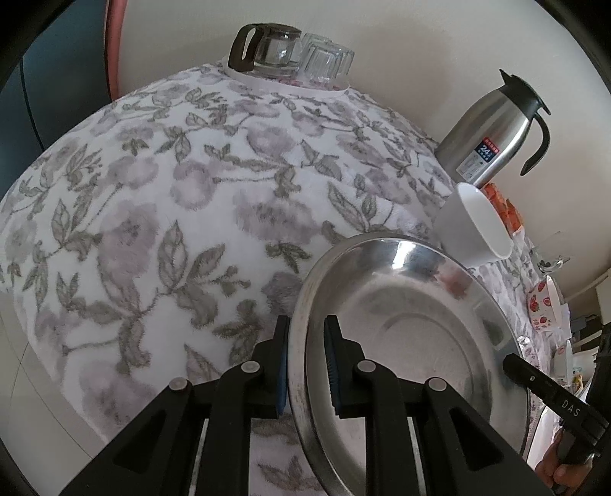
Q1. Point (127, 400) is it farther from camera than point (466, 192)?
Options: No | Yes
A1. No

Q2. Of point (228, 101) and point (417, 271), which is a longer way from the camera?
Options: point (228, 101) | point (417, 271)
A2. point (228, 101)

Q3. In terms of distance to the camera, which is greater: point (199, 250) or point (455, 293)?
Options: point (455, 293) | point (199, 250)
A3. point (455, 293)

